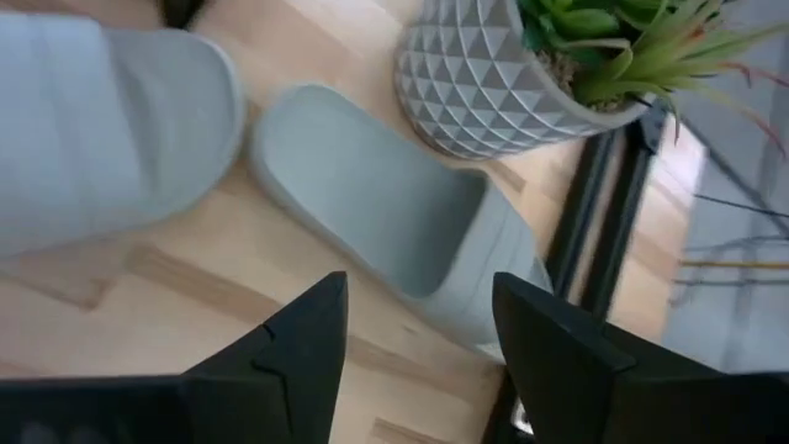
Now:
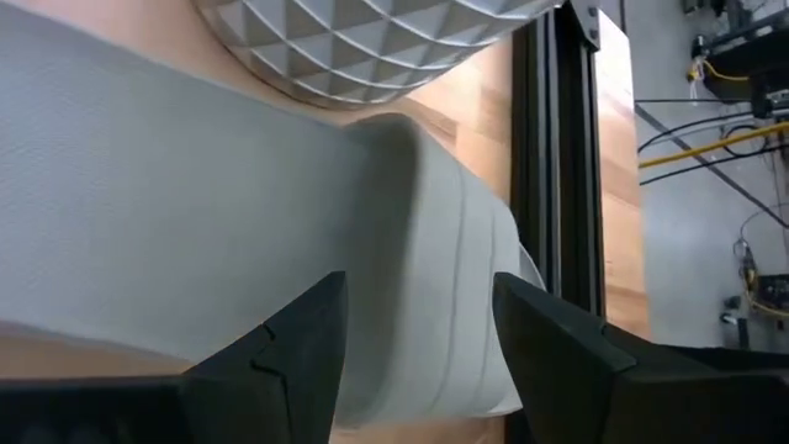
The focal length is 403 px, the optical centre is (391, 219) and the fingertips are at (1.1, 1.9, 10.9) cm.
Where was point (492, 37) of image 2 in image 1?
[553, 138]
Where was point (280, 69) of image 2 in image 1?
[430, 133]
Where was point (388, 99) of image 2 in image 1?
[483, 159]
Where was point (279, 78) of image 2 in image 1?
[428, 136]
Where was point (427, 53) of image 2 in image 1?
[514, 135]
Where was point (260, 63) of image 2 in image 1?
[421, 128]
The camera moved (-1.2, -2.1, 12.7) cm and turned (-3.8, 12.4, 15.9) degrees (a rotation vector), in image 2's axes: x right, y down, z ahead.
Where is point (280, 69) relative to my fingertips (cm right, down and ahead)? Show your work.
Same point in image 1: (430, 133)
Lens distortion: small
Corrected for the turn = (430, 133) rotated by (3.8, -12.4, -15.9) degrees = (314, 109)
Disparity in y = 109 - 69 = 40 px
Pixels from centre = 109 - 219 = -110 px
Depth = (focal length × move down - pixels from centre × move ahead) / disparity = (403 × (-2.1) - (-110) × 12.7) / 40 = (-846.3 - (-1397)) / 40 = 550.7 / 40 = 13.8 cm
Right of the camera = (x - centre x) × depth / focal length = (280 - 391) × 13.8 / 403 = -3.8 cm
Down from the camera = (y - centre y) × depth / focal length = (69 - 219) × 13.8 / 403 = -5.1 cm
From the fingertips = (right, down, depth) - fingertips = (-3.8, -5.1, 13.8) - (1.1, 1.9, 10.9) = (-4.9, -7.0, 2.9) cm
Would closing now pinch that exact spot? no
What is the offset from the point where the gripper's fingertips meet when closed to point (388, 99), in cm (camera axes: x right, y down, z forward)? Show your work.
Same point in image 1: (483, 159)
Lens distortion: small
Corrected for the turn = (483, 159) rotated by (3.8, -12.4, -15.9) degrees = (373, 122)
Disparity in y = 122 - 99 = 23 px
Pixels from centre = 122 - 219 = -97 px
Depth = (focal length × move down - pixels from centre × move ahead) / disparity = (403 × (-2.1) - (-97) × 12.7) / 23 = (-846.3 - (-1231.9)) / 23 = 385.6 / 23 = 16.8 cm
Right of the camera = (x - centre x) × depth / focal length = (388 - 391) × 16.8 / 403 = -0.1 cm
Down from the camera = (y - centre y) × depth / focal length = (99 - 219) × 16.8 / 403 = -5.0 cm
From the fingertips = (right, down, depth) - fingertips = (-0.1, -5.0, 16.8) - (1.1, 1.9, 10.9) = (-1.2, -6.9, 5.9) cm
Would closing now pinch that exact spot? no
